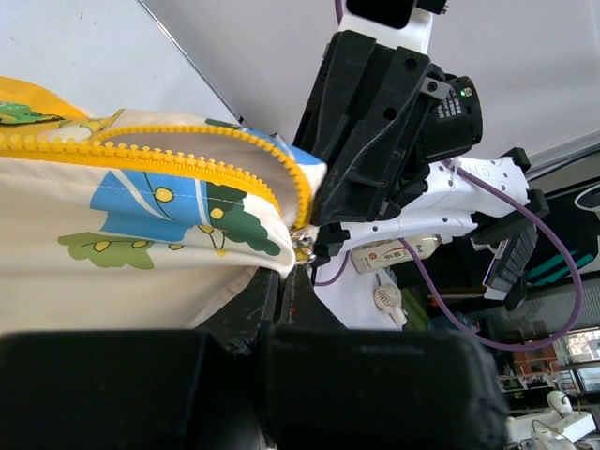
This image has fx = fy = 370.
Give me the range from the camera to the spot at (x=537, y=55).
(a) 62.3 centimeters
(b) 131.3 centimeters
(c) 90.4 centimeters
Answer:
a
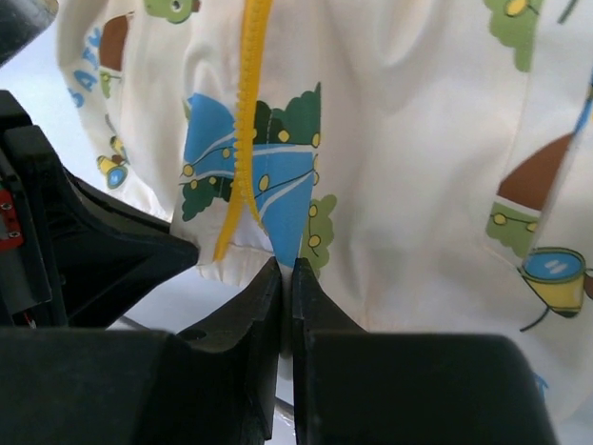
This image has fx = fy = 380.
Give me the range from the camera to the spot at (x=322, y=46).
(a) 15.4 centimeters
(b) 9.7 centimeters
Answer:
a
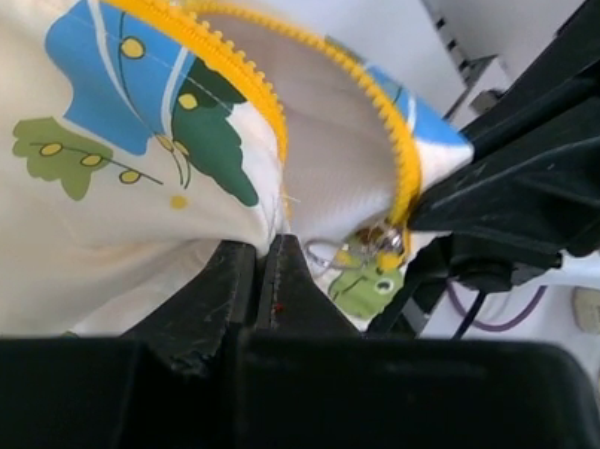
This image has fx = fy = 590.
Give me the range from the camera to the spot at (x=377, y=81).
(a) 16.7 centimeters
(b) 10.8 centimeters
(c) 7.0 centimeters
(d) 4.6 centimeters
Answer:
a
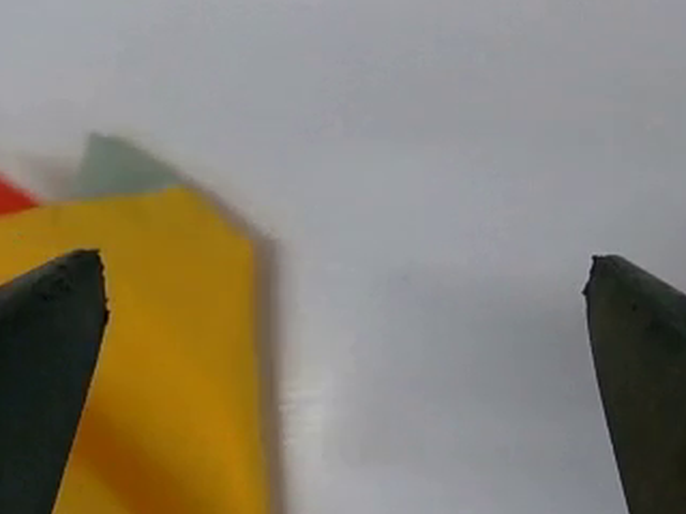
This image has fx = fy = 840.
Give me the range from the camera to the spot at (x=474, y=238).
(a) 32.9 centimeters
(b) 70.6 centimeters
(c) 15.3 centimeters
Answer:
a
